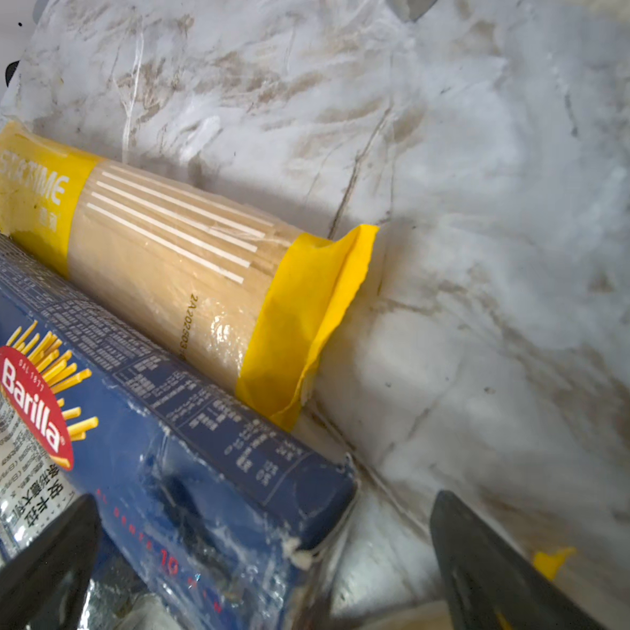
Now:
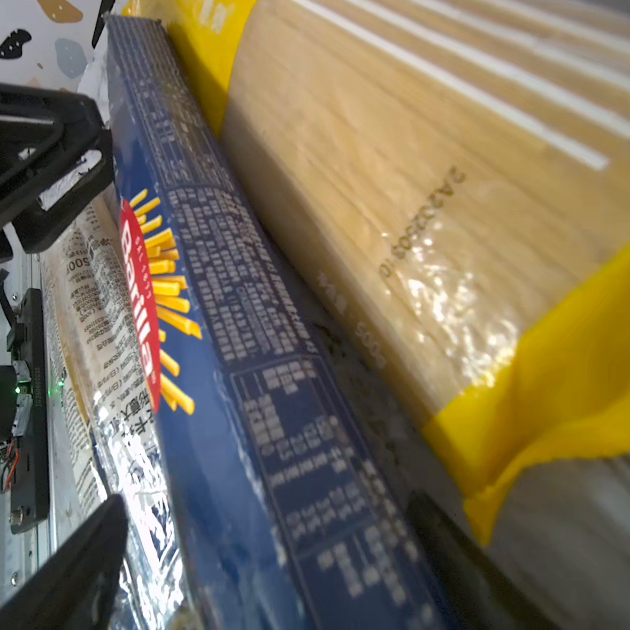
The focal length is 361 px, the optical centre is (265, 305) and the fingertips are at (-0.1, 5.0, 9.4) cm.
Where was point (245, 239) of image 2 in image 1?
[103, 317]
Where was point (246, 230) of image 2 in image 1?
[103, 313]
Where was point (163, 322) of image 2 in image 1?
[59, 393]
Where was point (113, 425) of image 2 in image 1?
[16, 512]
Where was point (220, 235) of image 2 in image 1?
[85, 319]
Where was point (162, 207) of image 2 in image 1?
[38, 324]
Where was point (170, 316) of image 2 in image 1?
[63, 384]
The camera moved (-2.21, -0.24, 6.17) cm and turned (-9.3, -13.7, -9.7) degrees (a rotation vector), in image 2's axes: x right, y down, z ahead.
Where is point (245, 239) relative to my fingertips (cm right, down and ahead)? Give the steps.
Same point in image 1: (103, 317)
Lens distortion: small
With the camera's turn undone = (103, 317) rotated by (9.3, 13.7, 9.7) degrees = (202, 240)
Parallax in x = 202 − 245 = -43 px
Pixels from centre = 202 − 265 = -63 px
Depth = (focal length × move right − pixels from centre × move ahead) / parallax = (361 × (-2.21) − (-63) × 6.17) / (-43) = (-797.81 − (-388.71)) / (-43) = -409.1 / (-43) = 9.5 cm
Right of the camera = (x − centre x) × depth / focal length = (245 − 265) × 9.5 / 361 = -0.5 cm
Down from the camera = (y − centre y) × depth / focal length = (239 − 305) × 9.5 / 361 = -1.7 cm
From the fingertips = (right, down, depth) − fingertips = (-0.5, -1.7, 9.5) − (-0.1, 5.0, 9.4) = (-0.4, -6.7, 0.1) cm
Between the fingers? no
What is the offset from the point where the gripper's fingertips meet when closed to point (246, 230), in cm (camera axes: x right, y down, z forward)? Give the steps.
Same point in image 1: (103, 313)
Lens distortion: small
With the camera's turn undone = (103, 313) rotated by (9.3, 13.7, 9.7) degrees = (202, 237)
Parallax in x = 202 − 246 = -44 px
Pixels from centre = 202 − 265 = -63 px
Depth = (focal length × move right − pixels from centre × move ahead) / parallax = (361 × (-2.21) − (-63) × 6.17) / (-44) = (-797.81 − (-388.71)) / (-44) = -409.1 / (-44) = 9.3 cm
Right of the camera = (x − centre x) × depth / focal length = (246 − 265) × 9.3 / 361 = -0.5 cm
Down from the camera = (y − centre y) × depth / focal length = (230 − 305) × 9.3 / 361 = -1.9 cm
From the fingertips = (right, down, depth) − fingertips = (-0.5, -1.9, 9.3) − (-0.1, 5.0, 9.4) = (-0.4, -6.9, -0.1) cm
Between the fingers? no
